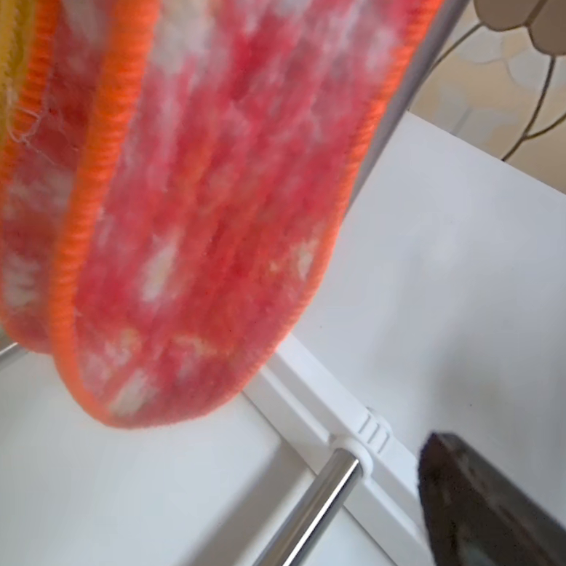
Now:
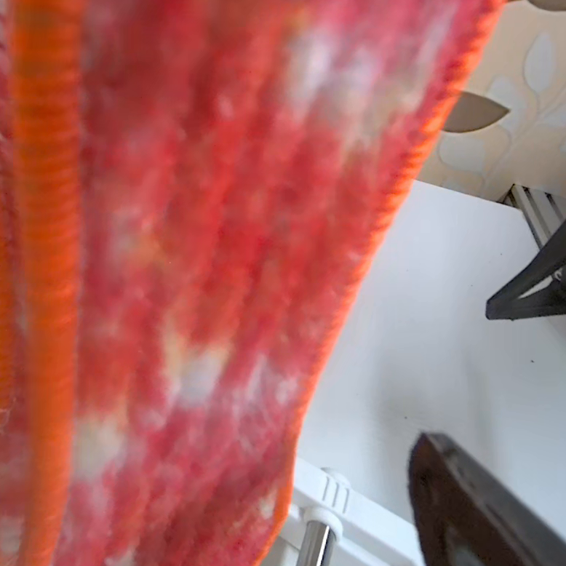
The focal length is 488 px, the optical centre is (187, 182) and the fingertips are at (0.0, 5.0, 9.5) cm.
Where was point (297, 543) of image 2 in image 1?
[318, 468]
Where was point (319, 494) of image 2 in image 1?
[355, 426]
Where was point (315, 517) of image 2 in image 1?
[345, 446]
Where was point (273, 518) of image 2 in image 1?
[306, 281]
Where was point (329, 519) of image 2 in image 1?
[360, 453]
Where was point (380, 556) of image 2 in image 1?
[407, 511]
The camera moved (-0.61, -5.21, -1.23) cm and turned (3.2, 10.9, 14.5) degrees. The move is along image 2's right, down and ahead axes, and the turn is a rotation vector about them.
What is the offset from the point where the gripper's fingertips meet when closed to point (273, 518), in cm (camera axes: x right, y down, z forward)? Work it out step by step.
Same point in image 1: (306, 281)
Lens distortion: small
Without the rotation = (306, 281) rotated by (-3.2, -10.9, -14.5) degrees = (236, 285)
Disparity in y = 285 - 518 = -233 px
Pixels from centre = 285 - 182 = 103 px
Depth = (focal length * move down - pixels from centre * move ahead) / disparity = (488 * (-5.21) - 103 * (-1.23)) / (-233) = (-2542.48 - (-126.69)) / (-233) = -2415.79 / (-233) = 10.4 cm
Right of the camera: about 1.8 cm
Down from the camera: about 6.8 cm
Offset = (right, down, depth) - fingertips = (1.8, 6.8, 10.4) - (0.0, 5.0, 9.5) = (1.8, 1.8, 0.9) cm
Between the fingers? maybe
